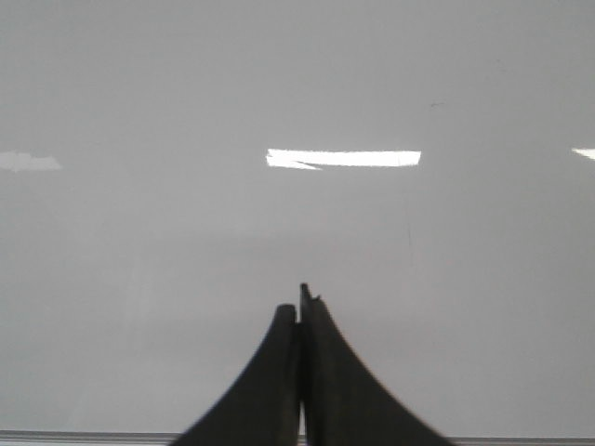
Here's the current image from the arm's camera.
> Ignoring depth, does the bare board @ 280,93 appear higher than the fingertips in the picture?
yes
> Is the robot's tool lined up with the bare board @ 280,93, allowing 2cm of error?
no
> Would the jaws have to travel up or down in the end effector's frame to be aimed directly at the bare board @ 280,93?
up
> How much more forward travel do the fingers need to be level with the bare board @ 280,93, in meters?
0.245m
